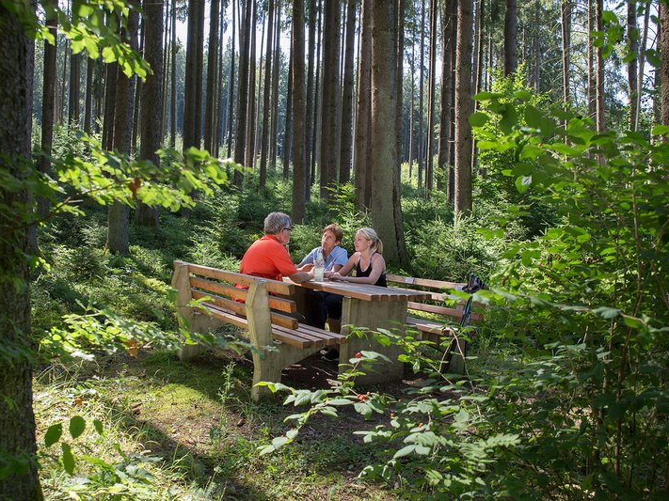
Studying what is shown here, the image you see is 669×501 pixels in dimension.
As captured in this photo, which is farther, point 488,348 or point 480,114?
point 488,348

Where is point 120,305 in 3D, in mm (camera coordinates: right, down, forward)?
(-2881, 749, 7389)

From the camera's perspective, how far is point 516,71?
1442 cm

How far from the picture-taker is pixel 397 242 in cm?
1041

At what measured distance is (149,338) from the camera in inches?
73.1

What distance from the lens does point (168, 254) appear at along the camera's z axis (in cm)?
1157

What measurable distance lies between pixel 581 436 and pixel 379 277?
14.0 ft

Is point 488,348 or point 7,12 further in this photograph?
point 488,348

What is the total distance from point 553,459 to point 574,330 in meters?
0.55

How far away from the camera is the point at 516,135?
1.74 metres

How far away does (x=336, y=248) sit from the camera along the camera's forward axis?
267 inches

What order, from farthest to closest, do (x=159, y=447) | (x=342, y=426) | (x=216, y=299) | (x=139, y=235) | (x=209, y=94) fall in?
(x=209, y=94) > (x=139, y=235) > (x=216, y=299) > (x=342, y=426) > (x=159, y=447)

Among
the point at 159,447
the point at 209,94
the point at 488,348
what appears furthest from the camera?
the point at 209,94

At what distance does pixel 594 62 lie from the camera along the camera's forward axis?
2349cm

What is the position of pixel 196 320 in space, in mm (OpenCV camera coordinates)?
(-1449, 729, 5747)

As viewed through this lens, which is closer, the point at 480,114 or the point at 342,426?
the point at 480,114

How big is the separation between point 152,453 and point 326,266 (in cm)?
366

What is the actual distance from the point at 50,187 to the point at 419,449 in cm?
139

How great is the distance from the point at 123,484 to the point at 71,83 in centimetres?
2752

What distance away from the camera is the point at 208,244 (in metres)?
11.6

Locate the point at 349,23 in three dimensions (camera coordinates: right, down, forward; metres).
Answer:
(0.47, -7.09, 17.16)

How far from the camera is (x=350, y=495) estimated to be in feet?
10.3

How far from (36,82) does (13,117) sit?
216 ft
